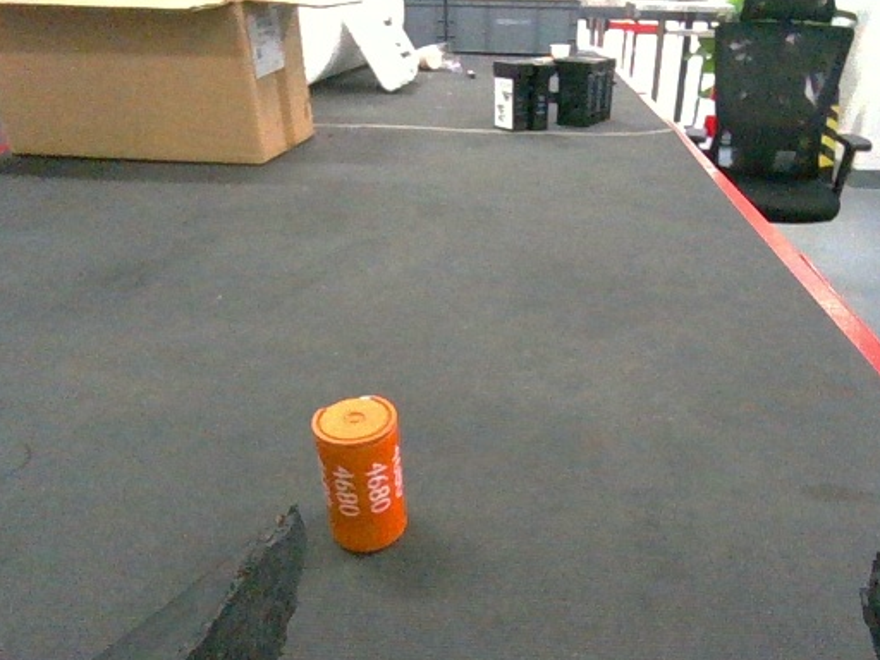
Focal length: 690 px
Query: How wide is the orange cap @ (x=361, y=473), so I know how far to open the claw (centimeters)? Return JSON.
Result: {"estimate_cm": 4.2}
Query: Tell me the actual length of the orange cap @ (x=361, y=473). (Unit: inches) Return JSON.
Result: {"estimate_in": 3.5}
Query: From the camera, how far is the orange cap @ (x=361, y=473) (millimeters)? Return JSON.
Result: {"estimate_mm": 365}
